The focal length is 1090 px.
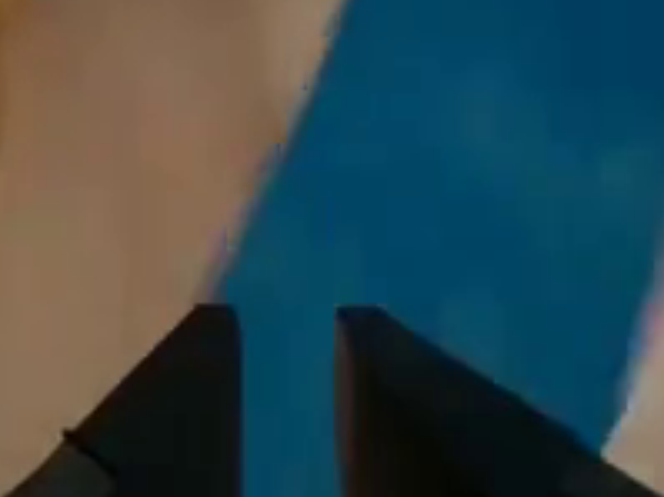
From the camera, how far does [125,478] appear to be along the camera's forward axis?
6.8 cm

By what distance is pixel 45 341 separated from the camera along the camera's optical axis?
14.14 inches

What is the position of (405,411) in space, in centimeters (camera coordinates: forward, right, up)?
(8.2, 0.5, -1.2)

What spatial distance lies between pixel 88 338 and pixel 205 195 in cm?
9.1

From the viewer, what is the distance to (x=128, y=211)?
41.3 centimetres

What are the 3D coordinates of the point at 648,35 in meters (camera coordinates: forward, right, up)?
(0.165, 0.046, 0.032)

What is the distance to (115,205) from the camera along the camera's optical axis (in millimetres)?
411

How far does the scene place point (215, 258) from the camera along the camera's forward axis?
16.25 inches

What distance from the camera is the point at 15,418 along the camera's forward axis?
1.102 ft

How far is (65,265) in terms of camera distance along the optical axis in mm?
384

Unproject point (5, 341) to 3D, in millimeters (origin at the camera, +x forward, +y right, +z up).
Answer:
(353, -110, -31)

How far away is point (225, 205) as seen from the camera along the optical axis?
433mm

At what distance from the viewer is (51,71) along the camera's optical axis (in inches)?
17.69
